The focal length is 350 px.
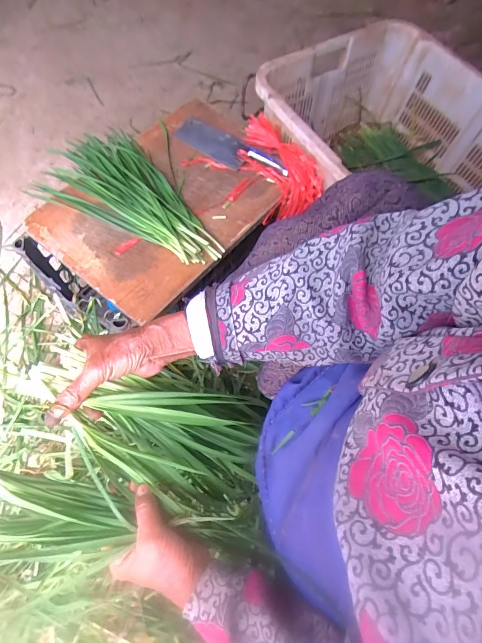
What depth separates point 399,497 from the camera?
0.22 metres

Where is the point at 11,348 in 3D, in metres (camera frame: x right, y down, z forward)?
(-0.588, 0.069, 0.898)

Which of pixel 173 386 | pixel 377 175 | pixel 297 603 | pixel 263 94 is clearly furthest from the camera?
pixel 263 94

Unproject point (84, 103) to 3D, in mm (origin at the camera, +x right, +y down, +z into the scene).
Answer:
(-579, -805, 1342)

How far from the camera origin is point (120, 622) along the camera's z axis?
45.7 cm

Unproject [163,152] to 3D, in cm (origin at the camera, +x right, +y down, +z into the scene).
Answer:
(-17.6, -38.2, 81.6)

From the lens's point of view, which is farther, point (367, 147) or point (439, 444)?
point (367, 147)

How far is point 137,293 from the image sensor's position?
65.0 cm

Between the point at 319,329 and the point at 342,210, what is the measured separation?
175 mm

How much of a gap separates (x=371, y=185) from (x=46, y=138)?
50.84 inches

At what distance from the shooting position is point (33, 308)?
947 mm

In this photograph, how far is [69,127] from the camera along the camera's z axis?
1.28 metres

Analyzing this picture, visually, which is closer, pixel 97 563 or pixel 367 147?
pixel 97 563

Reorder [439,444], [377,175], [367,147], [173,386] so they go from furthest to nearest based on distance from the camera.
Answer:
1. [367,147]
2. [173,386]
3. [377,175]
4. [439,444]

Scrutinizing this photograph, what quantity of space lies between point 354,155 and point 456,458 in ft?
3.64

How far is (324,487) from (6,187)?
4.349ft

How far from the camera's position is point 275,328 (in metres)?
0.37

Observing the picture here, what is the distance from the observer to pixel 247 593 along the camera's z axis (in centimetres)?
32.9

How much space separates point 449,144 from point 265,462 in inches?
39.71

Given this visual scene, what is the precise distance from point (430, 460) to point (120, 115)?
1661mm

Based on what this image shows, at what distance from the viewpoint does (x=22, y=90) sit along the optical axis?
1388mm

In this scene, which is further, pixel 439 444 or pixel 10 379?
pixel 10 379

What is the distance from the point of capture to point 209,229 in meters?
0.73
